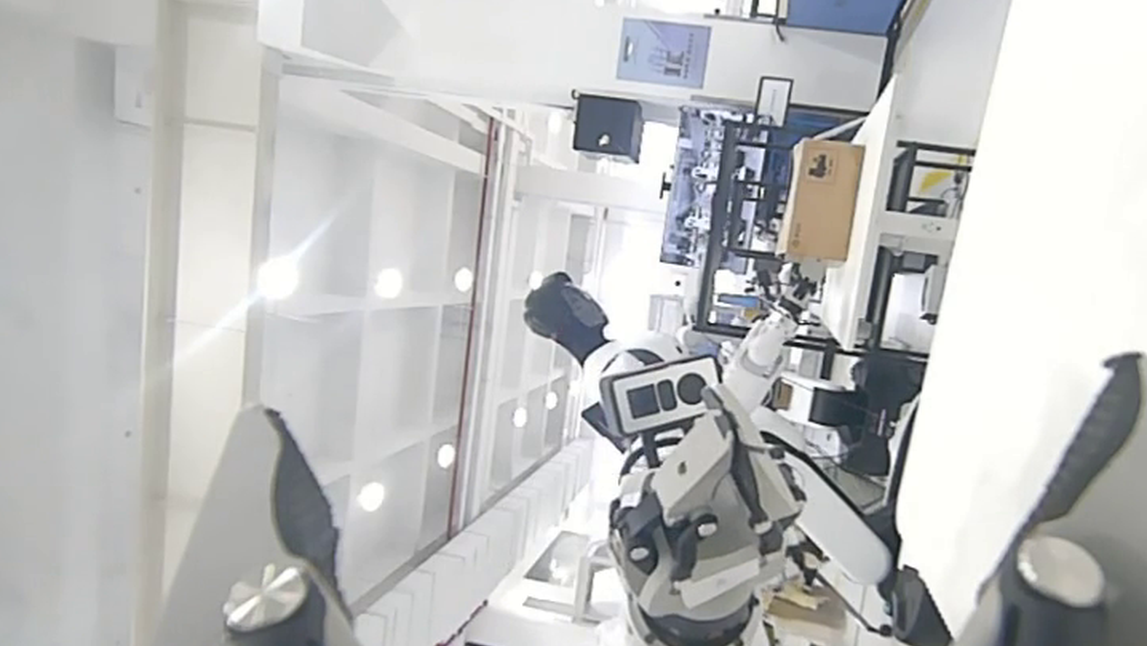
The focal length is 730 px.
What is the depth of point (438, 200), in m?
5.68
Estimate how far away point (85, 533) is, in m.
3.94
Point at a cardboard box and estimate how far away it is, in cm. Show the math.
Location: (823, 165)
Edge pixels: (814, 259), (831, 141)
Apparent size = √((831 − 814)² + (259 − 141)²) = 119 px
True size ≈ 27.4 cm
Depth = focal length × true size / apparent size = 730 × 27.4 / 119 = 168.1 cm
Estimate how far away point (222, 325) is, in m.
4.08
